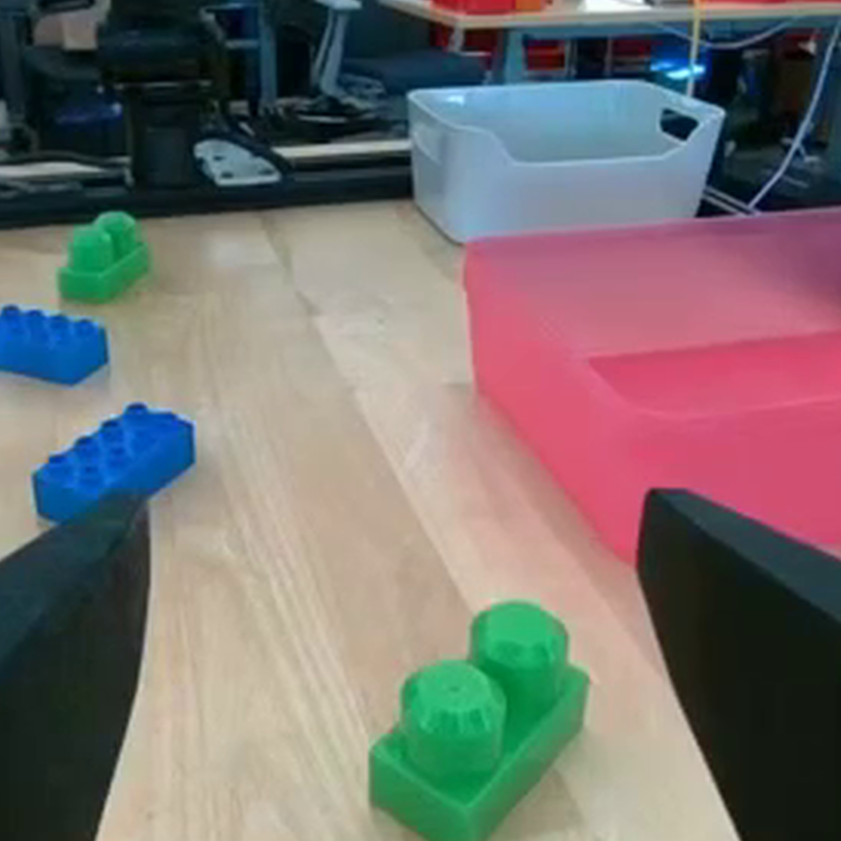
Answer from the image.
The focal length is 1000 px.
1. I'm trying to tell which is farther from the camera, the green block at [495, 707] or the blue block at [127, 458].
blue block
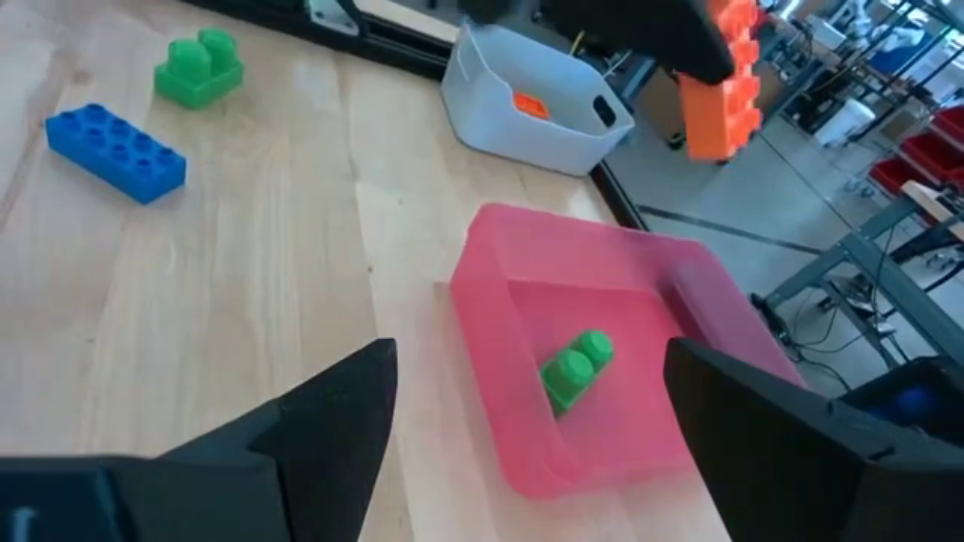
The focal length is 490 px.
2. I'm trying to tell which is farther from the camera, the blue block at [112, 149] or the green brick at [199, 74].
green brick
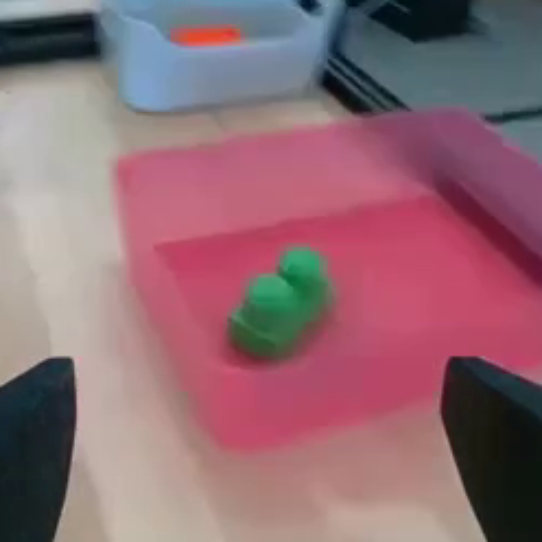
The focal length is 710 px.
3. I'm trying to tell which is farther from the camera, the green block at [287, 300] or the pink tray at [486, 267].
pink tray
